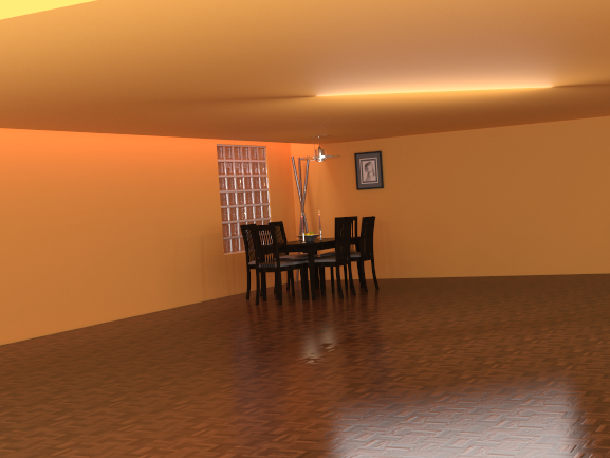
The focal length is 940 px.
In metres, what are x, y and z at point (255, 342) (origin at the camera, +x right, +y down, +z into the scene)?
(-0.36, 0.83, 6.86)

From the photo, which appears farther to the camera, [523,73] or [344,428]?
[523,73]

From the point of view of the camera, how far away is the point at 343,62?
4.96 m

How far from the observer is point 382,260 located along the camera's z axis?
37.7 feet

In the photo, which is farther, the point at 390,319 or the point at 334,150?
the point at 334,150

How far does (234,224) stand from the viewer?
10.8 m

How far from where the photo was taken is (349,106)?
727 cm

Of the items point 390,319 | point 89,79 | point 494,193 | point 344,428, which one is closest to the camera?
point 344,428

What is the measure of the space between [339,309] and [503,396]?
13.6 ft

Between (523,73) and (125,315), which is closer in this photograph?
(523,73)

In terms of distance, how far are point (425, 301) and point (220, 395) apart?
399cm

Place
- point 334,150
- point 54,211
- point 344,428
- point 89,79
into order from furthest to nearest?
point 334,150 → point 54,211 → point 89,79 → point 344,428

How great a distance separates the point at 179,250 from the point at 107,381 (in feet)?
14.0

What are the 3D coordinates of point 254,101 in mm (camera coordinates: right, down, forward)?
(-349, -882, 6493)

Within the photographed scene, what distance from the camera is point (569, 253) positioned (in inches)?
409

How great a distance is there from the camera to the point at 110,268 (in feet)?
29.3

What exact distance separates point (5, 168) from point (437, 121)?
4.08 meters

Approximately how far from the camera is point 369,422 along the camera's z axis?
414cm

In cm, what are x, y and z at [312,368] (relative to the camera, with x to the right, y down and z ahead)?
(4, 83, 560)

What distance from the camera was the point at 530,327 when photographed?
6624 millimetres

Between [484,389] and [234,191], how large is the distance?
6.55 meters

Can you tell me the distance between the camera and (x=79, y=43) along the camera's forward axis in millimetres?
3965

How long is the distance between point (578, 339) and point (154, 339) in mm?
3288
